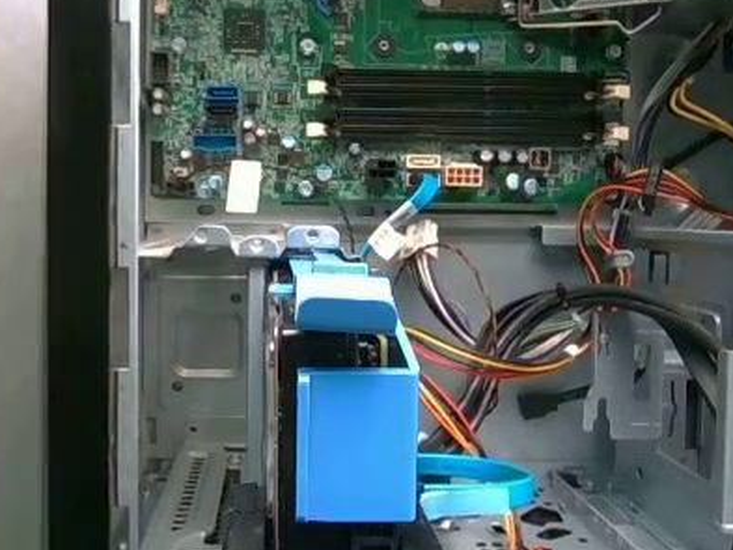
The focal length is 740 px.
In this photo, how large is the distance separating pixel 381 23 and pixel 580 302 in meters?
0.169

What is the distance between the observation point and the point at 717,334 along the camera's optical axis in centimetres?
31.6

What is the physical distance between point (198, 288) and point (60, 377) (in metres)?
0.174

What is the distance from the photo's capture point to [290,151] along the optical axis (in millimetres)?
373

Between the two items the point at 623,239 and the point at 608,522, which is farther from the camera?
the point at 623,239

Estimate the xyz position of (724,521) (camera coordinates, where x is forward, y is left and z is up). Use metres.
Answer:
(0.260, -0.116, -0.080)

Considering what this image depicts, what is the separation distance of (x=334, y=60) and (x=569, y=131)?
0.409 feet

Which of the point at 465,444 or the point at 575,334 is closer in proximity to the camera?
the point at 465,444

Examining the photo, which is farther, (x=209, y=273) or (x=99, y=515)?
(x=209, y=273)

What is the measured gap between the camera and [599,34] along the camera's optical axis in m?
0.388

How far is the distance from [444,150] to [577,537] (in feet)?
0.628

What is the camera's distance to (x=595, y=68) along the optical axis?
39.1 centimetres

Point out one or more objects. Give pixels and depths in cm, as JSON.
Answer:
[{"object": "disk", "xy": [353, 411], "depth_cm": 12.4}]

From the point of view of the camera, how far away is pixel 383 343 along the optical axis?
13.1 centimetres

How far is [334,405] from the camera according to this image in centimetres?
12.3

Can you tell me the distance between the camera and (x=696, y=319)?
329mm

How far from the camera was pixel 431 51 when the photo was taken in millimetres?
379

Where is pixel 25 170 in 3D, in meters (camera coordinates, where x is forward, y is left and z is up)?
(0.375, 0.183, 0.056)
